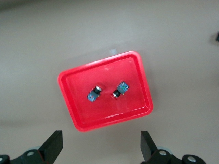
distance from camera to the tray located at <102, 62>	507 mm
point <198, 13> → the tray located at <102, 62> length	396 mm
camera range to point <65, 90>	523 mm
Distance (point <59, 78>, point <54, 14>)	245 mm
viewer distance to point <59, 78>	511 mm
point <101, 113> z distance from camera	569 mm
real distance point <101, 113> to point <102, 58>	232 mm
